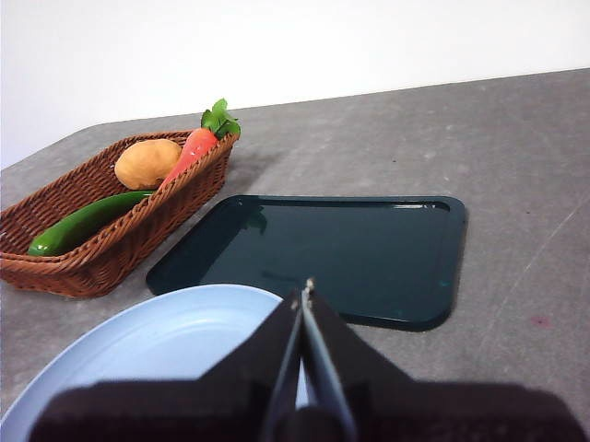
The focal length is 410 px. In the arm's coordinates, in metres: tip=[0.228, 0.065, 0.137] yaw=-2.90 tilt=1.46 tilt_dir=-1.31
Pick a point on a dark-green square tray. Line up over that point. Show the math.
Dark-green square tray: pixel (323, 252)
Where the gripper would land: below the image
Offset right in the image ≈ -0.001 m
Offset up in the image ≈ 0.212 m
Image right, in the arm's axes = (cos(yaw), sin(yaw)) = (cos(-2.90), sin(-2.90)) = (-0.971, -0.239)
Image up, in the arm's axes = (-sin(yaw), cos(yaw)) = (0.239, -0.971)
Move = offset right × image right + offset up × image up = -0.001 × (-0.971, -0.239) + 0.212 × (0.239, -0.971) = (0.052, -0.206) m
Goal = tip + move = (0.228, 0.065) + (0.052, -0.206) = (0.280, -0.141) m
Length of the move = √(0.052² + (-0.206)²) = 0.212 m
Lined up before moving (within 0.02 m)? 0.212 ≥ 0.02, so no
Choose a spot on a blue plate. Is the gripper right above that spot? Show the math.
Blue plate: pixel (166, 344)
Where the gripper would land: below the image
Offset right in the image ≈ -0.126 m
Offset up in the image ≈ 0.139 m
Image right, in the arm's axes = (cos(yaw), sin(yaw)) = (cos(-2.90), sin(-2.90)) = (-0.971, -0.239)
Image up, in the arm's axes = (-sin(yaw), cos(yaw)) = (0.239, -0.971)
Move = offset right × image right + offset up × image up = -0.126 × (-0.971, -0.239) + 0.139 × (0.239, -0.971) = (0.156, -0.105) m
Goal = tip + move = (0.228, 0.065) + (0.156, -0.105) = (0.384, -0.040) m
Length of the move = √(0.156² + (-0.105)²) = 0.188 m
Lined up (within 0.02 m)? 0.188 ≥ 0.02, so no
